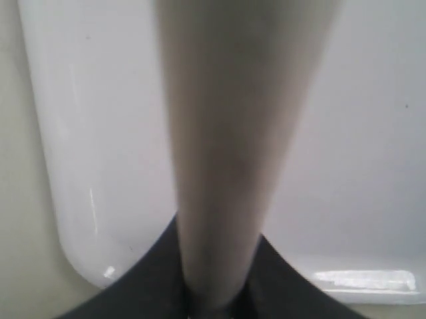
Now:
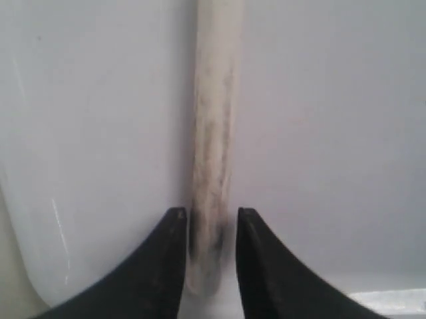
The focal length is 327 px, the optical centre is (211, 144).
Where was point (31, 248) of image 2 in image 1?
[68, 215]
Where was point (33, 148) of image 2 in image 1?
[78, 129]
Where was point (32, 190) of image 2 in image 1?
[73, 165]
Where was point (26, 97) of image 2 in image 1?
[76, 86]
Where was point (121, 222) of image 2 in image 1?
[145, 197]
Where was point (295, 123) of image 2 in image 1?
[296, 119]
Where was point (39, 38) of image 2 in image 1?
[91, 39]
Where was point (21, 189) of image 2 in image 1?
[65, 163]
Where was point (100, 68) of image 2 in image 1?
[138, 66]
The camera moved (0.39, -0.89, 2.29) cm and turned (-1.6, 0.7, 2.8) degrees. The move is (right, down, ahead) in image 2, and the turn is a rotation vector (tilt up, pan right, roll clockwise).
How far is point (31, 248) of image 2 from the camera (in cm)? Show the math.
Same point in image 1: (68, 215)
Lens distortion: small
With the camera's turn undone = (68, 215) rotated by (1.6, -0.7, -2.8) degrees = (68, 213)
Disparity in x = 68 − 31 = 37 px
Pixels from centre = 68 − 211 = -143 px
Depth = (focal length × move right − pixels from centre × move ahead) ÷ disparity = (327 × 0.39 − (-143) × 2.29) ÷ 37 = (127.53 − (-327.47)) ÷ 37 = 455 ÷ 37 = 12.3 cm
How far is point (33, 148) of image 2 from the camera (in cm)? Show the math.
Same point in image 1: (78, 129)
Lens distortion: small
With the camera's turn undone = (78, 129) rotated by (1.6, -0.7, -2.8) degrees = (72, 126)
Disparity in x = 72 − 33 = 39 px
Pixels from centre = 72 − 211 = -139 px
Depth = (focal length × move right − pixels from centre × move ahead) ÷ disparity = (327 × 0.39 − (-139) × 2.29) ÷ 39 = (127.53 − (-318.31)) ÷ 39 = 445.84 ÷ 39 = 11.4 cm
